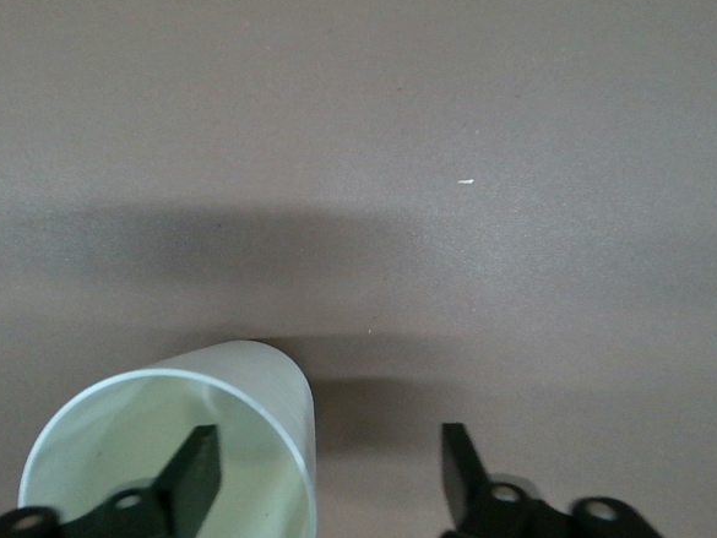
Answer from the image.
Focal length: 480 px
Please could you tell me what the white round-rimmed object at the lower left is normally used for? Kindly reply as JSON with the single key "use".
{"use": "holding drinks"}
does the spot at (446,150) sit further than 10 inches away from the lens
No.
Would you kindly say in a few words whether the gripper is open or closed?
The gripper is open.
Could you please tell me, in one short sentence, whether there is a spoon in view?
No, there is no spoon in view.
For my depth test, please say which of the cup at pixel (135,433) and the spot at (347,349) is the farther object.
spot at (347,349)
